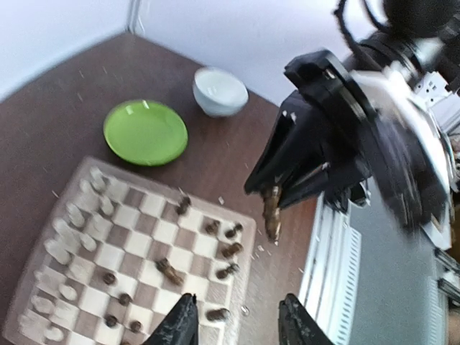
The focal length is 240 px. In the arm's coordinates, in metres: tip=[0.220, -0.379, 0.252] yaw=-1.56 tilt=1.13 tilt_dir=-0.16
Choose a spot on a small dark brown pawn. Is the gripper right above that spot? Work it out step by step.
Small dark brown pawn: at (235, 248)
Where the gripper would land: (177, 327)
Gap right in the picture: about 0.058 m
Gap up in the picture: about 0.104 m
Picture right, in the arm's axes = (cos(yaw), sin(yaw)) = (cos(-1.56), sin(-1.56)) = (0.011, -1.000)
Picture up, in the arm's axes = (-sin(yaw), cos(yaw)) = (1.000, 0.011)
Move = gap right * picture right + gap up * picture up = 0.058 * (0.011, -1.000) + 0.104 * (1.000, 0.011) = (0.105, -0.057) m
New position = tip + move = (0.220, -0.379) + (0.105, -0.057) = (0.325, -0.436) m
Distance to move = sqrt(0.105^2 + (-0.057)^2) = 0.119 m
Lined up (within 0.02 m)? 0.119 >= 0.02, so no
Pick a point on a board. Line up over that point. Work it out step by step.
Board: at (144, 231)
Where the gripper would land: (177, 327)
Gap right in the picture: about -0.061 m
Gap up in the picture: about 0.117 m
Picture right, in the arm's axes = (cos(yaw), sin(yaw)) = (cos(-1.56), sin(-1.56)) = (0.011, -1.000)
Picture up, in the arm's axes = (-sin(yaw), cos(yaw)) = (1.000, 0.011)
Move = gap right * picture right + gap up * picture up = -0.061 * (0.011, -1.000) + 0.117 * (1.000, 0.011) = (0.116, 0.062) m
New position = tip + move = (0.220, -0.379) + (0.116, 0.062) = (0.336, -0.317) m
Distance to move = sqrt(0.116^2 + 0.062^2) = 0.132 m
Lined up before the move (within 0.02 m)? 0.132 >= 0.02, so no
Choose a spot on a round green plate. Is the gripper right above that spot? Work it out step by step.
Round green plate: at (144, 132)
Where the gripper would land: (177, 327)
Gap right in the picture: about -0.108 m
Gap up in the picture: about 0.309 m
Picture right, in the arm's axes = (cos(yaw), sin(yaw)) = (cos(-1.56), sin(-1.56)) = (0.011, -1.000)
Picture up, in the arm's axes = (-sin(yaw), cos(yaw)) = (1.000, 0.011)
Move = gap right * picture right + gap up * picture up = -0.108 * (0.011, -1.000) + 0.309 * (1.000, 0.011) = (0.308, 0.111) m
New position = tip + move = (0.220, -0.379) + (0.308, 0.111) = (0.528, -0.268) m
Distance to move = sqrt(0.308^2 + 0.111^2) = 0.327 m
Lined up (within 0.02 m)? 0.327 >= 0.02, so no
